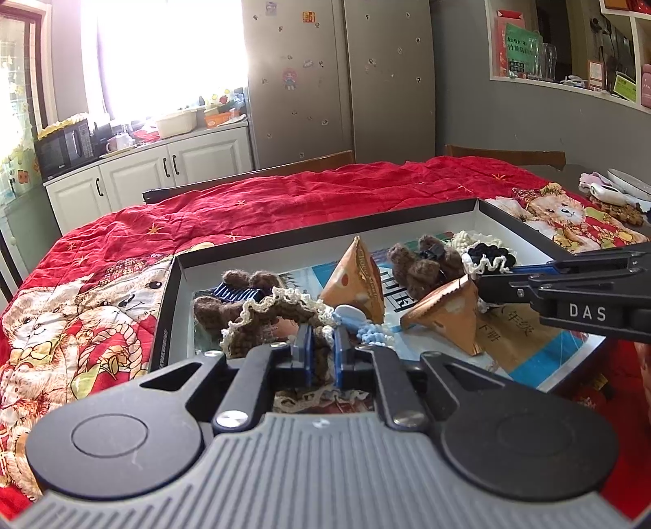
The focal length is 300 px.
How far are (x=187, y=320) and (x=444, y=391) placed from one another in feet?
0.648

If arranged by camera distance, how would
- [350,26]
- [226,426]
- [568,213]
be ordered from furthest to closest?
1. [350,26]
2. [568,213]
3. [226,426]

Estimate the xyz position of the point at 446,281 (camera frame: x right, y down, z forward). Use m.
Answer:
(0.096, 0.018, 0.221)

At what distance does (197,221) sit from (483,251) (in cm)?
34.9

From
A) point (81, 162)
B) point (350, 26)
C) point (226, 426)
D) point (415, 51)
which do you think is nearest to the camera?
point (226, 426)

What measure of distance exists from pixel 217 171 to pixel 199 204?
1239 mm

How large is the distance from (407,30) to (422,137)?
1.855ft

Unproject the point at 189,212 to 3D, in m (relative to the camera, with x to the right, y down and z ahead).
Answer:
(-0.197, -0.069, 0.417)

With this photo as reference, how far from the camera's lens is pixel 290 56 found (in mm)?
1063

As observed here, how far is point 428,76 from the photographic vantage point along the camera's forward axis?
4.082ft

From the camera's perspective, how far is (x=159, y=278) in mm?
279

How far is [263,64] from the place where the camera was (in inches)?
41.45

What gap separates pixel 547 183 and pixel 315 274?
0.482m

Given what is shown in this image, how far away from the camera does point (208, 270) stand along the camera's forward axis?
24.8 cm

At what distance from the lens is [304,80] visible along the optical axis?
1132 millimetres

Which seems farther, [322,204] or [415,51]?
[415,51]

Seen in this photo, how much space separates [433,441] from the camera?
2.10 inches

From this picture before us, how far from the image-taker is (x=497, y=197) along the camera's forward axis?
15.24 inches

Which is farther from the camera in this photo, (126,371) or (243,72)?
(243,72)

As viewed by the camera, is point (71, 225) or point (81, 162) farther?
point (71, 225)

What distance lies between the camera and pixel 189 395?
66 mm

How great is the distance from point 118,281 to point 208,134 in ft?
4.644

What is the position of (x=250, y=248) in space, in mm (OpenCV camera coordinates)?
(-62, -9, 256)
